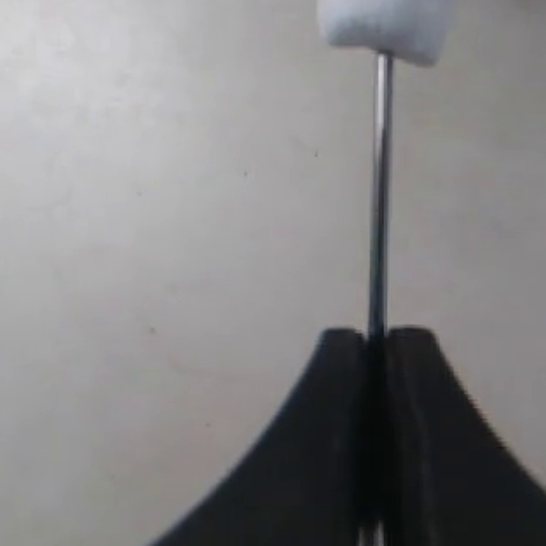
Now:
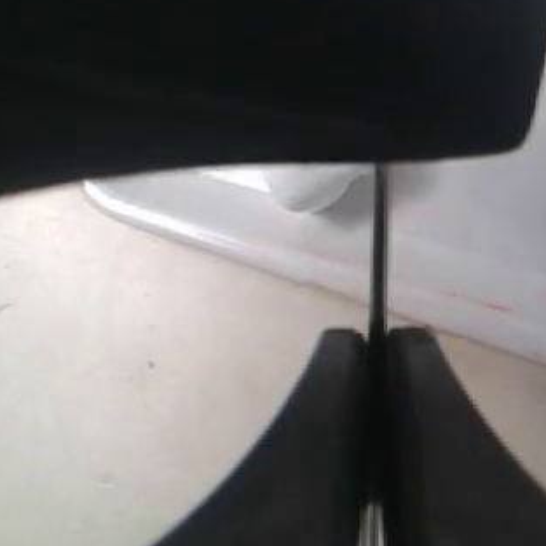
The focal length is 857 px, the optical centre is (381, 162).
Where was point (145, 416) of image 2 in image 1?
[159, 28]
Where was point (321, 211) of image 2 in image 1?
out of view
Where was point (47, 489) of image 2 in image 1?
[68, 97]
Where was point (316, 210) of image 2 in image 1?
out of view
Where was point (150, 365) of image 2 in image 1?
out of view
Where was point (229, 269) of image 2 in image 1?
out of view
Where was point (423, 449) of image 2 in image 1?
on the gripper
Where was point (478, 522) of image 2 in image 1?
on the gripper
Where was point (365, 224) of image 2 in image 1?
out of view
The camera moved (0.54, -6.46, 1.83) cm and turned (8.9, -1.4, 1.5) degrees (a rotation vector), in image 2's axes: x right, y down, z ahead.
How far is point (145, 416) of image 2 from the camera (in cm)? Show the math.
Same point in image 1: (159, 28)
Lens distortion: small
Without the rotation = (159, 28) rotated by (-8.9, 1.4, -1.5) degrees = (182, 168)
Disparity in y = 168 - 416 = -248 px
Pixels from centre = 168 - 162 = 6 px
Depth = (focal length * move down - pixels from centre * move ahead) / disparity = (857 * (-6.46) - 6 * 1.83) / (-248) = (-5536.22 - 10.98) / (-248) = -5547.2 / (-248) = 22.4 cm
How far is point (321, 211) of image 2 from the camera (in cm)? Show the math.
Same point in image 1: out of view, so can't triangulate
Depth by eye ~ 22.5 cm
